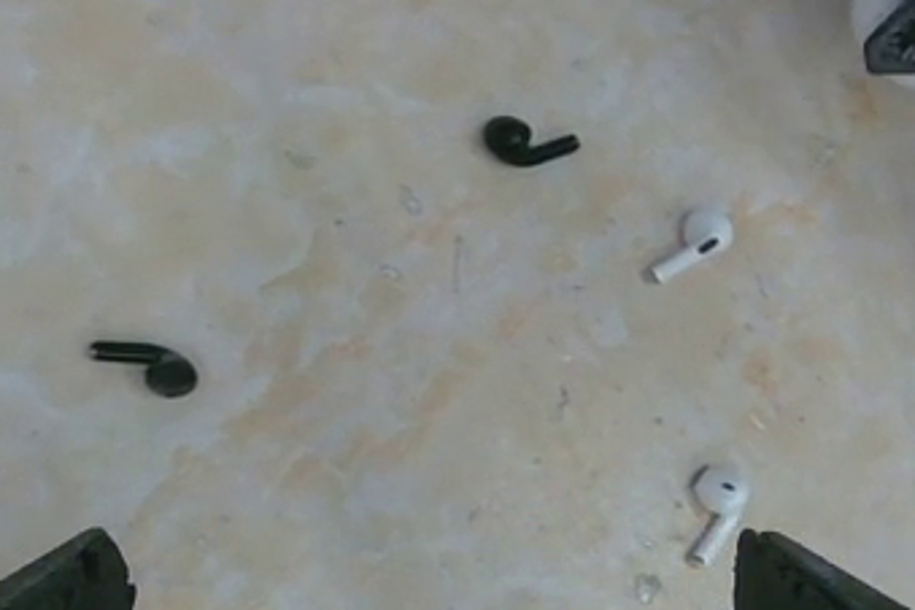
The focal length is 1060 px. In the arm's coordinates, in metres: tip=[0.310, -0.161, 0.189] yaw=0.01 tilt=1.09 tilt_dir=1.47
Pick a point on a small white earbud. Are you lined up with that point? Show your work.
Small white earbud: pixel (711, 233)
Going straight down, the gripper lands at: (324, 605)
Gap right in the image: about 0.125 m
Gap up in the image: about 0.122 m
Image right, in the arm's axes = (cos(yaw), sin(yaw)) = (cos(0.01), sin(0.01)) = (1.000, 0.010)
Image up, in the arm's axes = (-sin(yaw), cos(yaw)) = (-0.010, 1.000)
Move = gap right * image right + gap up * image up = 0.125 * (1.000, 0.010) + 0.122 * (-0.010, 1.000) = (0.124, 0.123) m
Target = tip + move = (0.310, -0.161) + (0.124, 0.123) = (0.434, -0.038) m
Distance to move = sqrt(0.124^2 + 0.123^2) = 0.175 m
Lined up (within 0.02 m)? 0.175 >= 0.02, so no
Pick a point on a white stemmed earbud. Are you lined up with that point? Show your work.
White stemmed earbud: pixel (722, 484)
Going straight down, the gripper lands at: (324, 605)
Gap right in the image: about 0.128 m
Gap up in the image: about 0.039 m
Image right, in the arm's axes = (cos(yaw), sin(yaw)) = (cos(0.01), sin(0.01)) = (1.000, 0.010)
Image up, in the arm's axes = (-sin(yaw), cos(yaw)) = (-0.010, 1.000)
Move = gap right * image right + gap up * image up = 0.128 * (1.000, 0.010) + 0.039 * (-0.010, 1.000) = (0.128, 0.040) m
Target = tip + move = (0.310, -0.161) + (0.128, 0.040) = (0.438, -0.121) m
Distance to move = sqrt(0.128^2 + 0.040^2) = 0.134 m
Lined up (within 0.02 m)? 0.134 >= 0.02, so no
